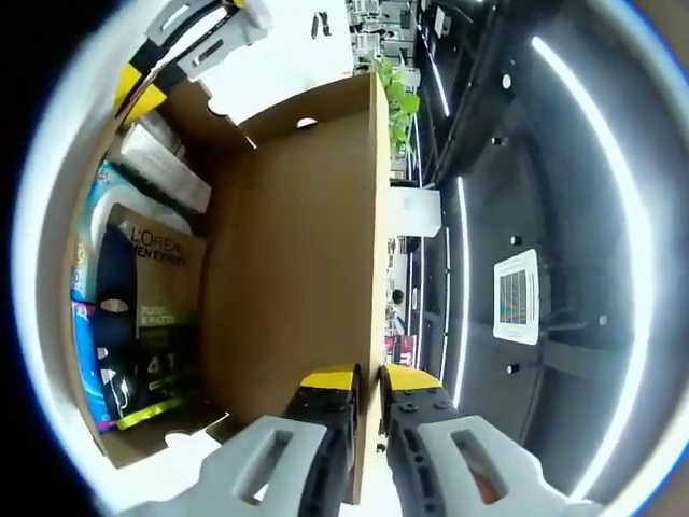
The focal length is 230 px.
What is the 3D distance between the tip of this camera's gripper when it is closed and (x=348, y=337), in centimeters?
2.3

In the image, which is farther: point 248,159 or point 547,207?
point 547,207

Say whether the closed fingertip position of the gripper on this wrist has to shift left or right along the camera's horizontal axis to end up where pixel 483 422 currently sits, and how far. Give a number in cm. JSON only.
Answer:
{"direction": "right", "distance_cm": 2.8}

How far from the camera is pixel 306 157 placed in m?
0.17

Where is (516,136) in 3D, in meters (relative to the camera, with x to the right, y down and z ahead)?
(2.059, -1.689, 2.137)

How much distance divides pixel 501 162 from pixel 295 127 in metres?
3.45

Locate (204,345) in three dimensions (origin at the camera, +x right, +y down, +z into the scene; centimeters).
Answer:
(-15.7, 8.2, 17.6)

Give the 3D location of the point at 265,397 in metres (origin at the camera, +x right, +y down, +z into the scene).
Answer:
(-0.079, 0.110, 0.150)

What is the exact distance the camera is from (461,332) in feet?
12.58

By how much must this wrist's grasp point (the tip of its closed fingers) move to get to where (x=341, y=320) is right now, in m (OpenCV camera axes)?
(-0.023, -0.019, 0.012)

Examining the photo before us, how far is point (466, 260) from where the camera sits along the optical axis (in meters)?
3.84

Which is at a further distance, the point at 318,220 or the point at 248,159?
the point at 248,159

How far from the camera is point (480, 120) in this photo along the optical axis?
2.94 metres

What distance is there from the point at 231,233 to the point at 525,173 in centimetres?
306.5

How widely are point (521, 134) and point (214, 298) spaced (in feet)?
10.94

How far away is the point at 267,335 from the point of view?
0.510ft

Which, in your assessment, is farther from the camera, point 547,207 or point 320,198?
point 547,207

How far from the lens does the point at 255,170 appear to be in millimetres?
188

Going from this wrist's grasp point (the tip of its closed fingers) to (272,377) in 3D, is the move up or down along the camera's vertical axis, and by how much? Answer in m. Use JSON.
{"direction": "down", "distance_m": 0.033}

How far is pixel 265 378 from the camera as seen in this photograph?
152 mm

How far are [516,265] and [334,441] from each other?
283.9 centimetres

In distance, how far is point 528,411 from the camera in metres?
1.62

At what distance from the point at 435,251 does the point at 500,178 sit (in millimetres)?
2966

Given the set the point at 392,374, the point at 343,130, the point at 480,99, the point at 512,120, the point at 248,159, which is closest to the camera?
the point at 392,374

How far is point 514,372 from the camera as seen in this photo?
208.5 centimetres

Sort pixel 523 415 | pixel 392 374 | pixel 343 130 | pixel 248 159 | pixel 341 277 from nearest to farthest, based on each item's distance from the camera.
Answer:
pixel 392 374 → pixel 341 277 → pixel 343 130 → pixel 248 159 → pixel 523 415

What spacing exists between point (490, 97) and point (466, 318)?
3853 mm
